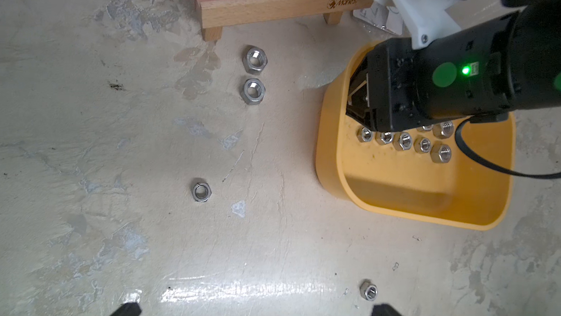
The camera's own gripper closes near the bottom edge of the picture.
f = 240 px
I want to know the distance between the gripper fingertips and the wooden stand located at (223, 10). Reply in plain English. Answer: Distance from the fingertips to the wooden stand located at (223, 10): 22.0 centimetres.
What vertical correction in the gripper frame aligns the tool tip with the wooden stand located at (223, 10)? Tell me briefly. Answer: It's 11.5 centimetres up in the gripper's frame.
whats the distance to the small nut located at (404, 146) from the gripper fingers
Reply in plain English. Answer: Distance from the fingertips to the small nut located at (404, 146): 30.6 centimetres.
